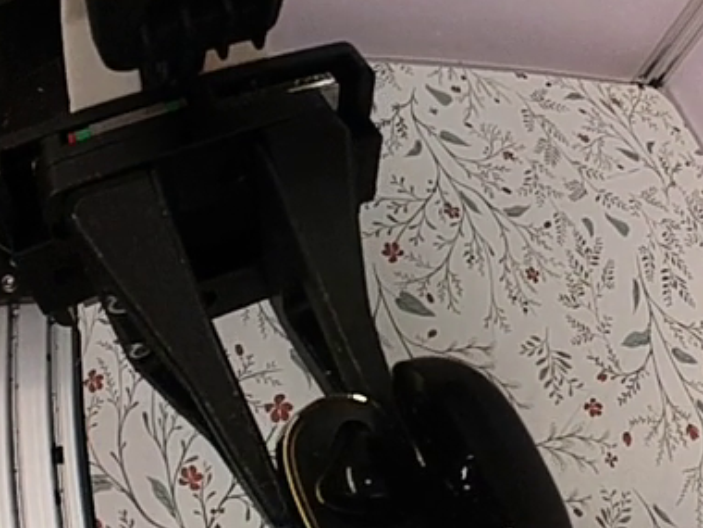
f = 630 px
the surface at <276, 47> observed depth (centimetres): 67
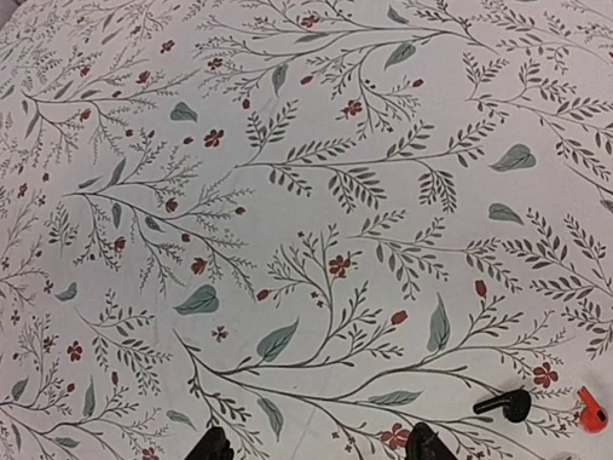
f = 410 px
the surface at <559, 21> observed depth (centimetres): 26
